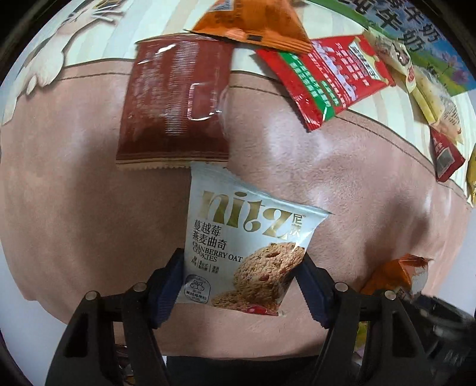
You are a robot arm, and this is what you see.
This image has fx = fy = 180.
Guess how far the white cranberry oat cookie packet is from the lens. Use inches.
3.5
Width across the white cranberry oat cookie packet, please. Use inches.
2.5
